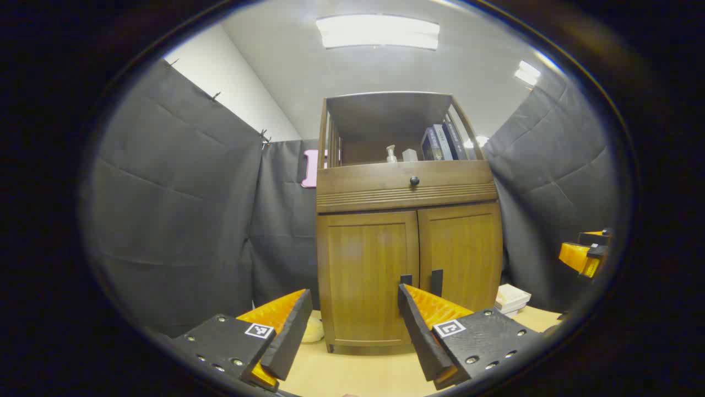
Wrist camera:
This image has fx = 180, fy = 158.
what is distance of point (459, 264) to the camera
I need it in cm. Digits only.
37.4
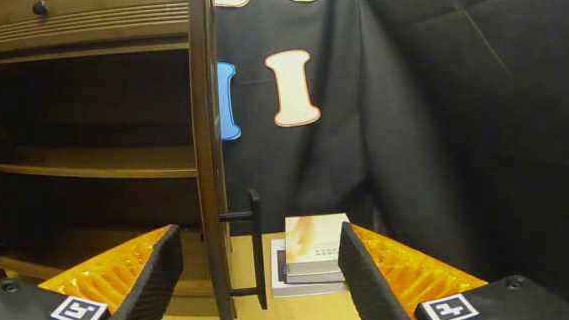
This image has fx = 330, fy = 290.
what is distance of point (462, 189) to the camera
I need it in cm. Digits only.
75.0
